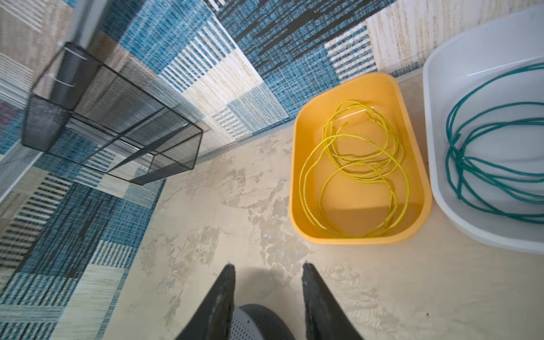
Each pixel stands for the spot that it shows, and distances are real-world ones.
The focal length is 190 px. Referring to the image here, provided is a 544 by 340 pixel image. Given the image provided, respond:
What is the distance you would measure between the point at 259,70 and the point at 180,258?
474mm

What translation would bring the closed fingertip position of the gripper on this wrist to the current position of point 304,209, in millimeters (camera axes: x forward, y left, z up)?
(191, -54, -8)

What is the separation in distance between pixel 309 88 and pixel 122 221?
2.565 ft

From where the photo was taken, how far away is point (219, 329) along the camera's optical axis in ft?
0.218

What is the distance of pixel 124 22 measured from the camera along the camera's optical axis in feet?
1.203

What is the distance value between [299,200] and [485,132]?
0.791 ft

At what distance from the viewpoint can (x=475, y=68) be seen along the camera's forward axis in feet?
0.827

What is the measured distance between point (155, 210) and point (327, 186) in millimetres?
672

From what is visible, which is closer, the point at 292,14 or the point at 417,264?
the point at 417,264

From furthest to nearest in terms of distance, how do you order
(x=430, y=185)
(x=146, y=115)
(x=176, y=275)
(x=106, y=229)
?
(x=106, y=229), (x=146, y=115), (x=176, y=275), (x=430, y=185)

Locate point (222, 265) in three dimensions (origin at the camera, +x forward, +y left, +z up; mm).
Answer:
(398, 96, -190)

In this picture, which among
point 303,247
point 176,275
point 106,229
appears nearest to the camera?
point 303,247

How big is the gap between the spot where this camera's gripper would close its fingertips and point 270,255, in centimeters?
26.6

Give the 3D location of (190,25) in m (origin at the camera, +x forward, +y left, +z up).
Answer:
(0.357, 0.147, 0.249)

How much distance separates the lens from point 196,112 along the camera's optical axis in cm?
54.8

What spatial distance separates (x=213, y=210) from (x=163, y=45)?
0.367m

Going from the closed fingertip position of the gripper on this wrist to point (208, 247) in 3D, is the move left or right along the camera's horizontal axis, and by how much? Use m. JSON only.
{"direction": "left", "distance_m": 0.143}

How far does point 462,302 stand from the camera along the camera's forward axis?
0.189 m

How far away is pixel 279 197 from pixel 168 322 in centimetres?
36.0

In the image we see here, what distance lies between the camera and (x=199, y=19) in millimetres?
345

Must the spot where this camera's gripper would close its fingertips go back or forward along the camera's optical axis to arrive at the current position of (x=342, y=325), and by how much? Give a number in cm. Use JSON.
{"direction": "back", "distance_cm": 3.4}

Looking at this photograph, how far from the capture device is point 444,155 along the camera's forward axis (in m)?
0.241

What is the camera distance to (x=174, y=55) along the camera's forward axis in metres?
0.412

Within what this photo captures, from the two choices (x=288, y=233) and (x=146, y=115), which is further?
(x=146, y=115)

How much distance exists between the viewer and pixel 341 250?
276 millimetres

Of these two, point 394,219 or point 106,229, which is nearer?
point 394,219

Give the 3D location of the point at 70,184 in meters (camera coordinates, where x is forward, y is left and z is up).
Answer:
(0.622, 0.648, -0.051)
